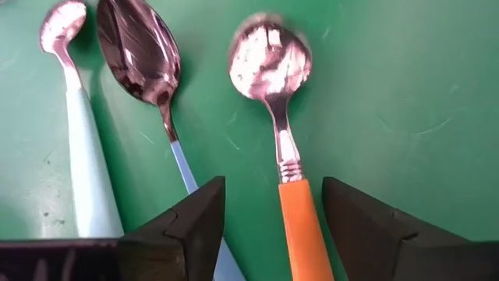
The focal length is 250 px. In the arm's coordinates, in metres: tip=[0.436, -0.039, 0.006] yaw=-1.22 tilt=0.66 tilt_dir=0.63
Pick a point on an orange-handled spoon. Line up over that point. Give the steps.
Orange-handled spoon: pixel (300, 226)
Where the gripper would land: (275, 186)
Offset right in the image: about 0.010 m
Offset up in the image: about -0.016 m
Image right, in the arm's axes = (cos(yaw), sin(yaw)) = (cos(-1.22), sin(-1.22)) = (0.344, -0.939)
Image up, in the arm's axes = (-sin(yaw), cos(yaw)) = (0.939, 0.344)
Move = offset right * image right + offset up * image up = 0.010 * (0.344, -0.939) + (-0.016) * (0.939, 0.344) = (-0.012, -0.015) m
New position = tip + move = (0.436, -0.039) + (-0.012, -0.015) = (0.424, -0.054) m
Length of the move = sqrt((-0.012)^2 + (-0.015)^2) = 0.019 m
Lined up before the move (within 0.02 m)? 0.019 < 0.02, so yes
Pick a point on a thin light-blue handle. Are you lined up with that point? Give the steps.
Thin light-blue handle: pixel (184, 166)
Where the gripper would land: (275, 186)
Offset right in the image: about -0.047 m
Offset up in the image: about 0.012 m
Image right, in the arm's axes = (cos(yaw), sin(yaw)) = (cos(-1.22), sin(-1.22)) = (0.344, -0.939)
Image up, in the arm's axes = (-sin(yaw), cos(yaw)) = (0.939, 0.344)
Move = offset right * image right + offset up * image up = -0.047 * (0.344, -0.939) + 0.012 * (0.939, 0.344) = (-0.005, 0.048) m
New position = tip + move = (0.436, -0.039) + (-0.005, 0.048) = (0.431, 0.009) m
Length of the move = sqrt((-0.005)^2 + 0.048^2) = 0.048 m
Lined up (within 0.02 m)? 0.048 >= 0.02, so no
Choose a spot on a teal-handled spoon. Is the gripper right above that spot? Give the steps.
Teal-handled spoon: pixel (67, 31)
Where the gripper would land: (275, 186)
Offset right in the image: about -0.135 m
Offset up in the image: about 0.104 m
Image right, in the arm's axes = (cos(yaw), sin(yaw)) = (cos(-1.22), sin(-1.22)) = (0.344, -0.939)
Image up, in the arm's axes = (-sin(yaw), cos(yaw)) = (0.939, 0.344)
Move = offset right * image right + offset up * image up = -0.135 * (0.344, -0.939) + 0.104 * (0.939, 0.344) = (0.051, 0.163) m
New position = tip + move = (0.436, -0.039) + (0.051, 0.163) = (0.487, 0.124) m
Length of the move = sqrt(0.051^2 + 0.163^2) = 0.171 m
Lined up (within 0.02 m)? 0.171 >= 0.02, so no
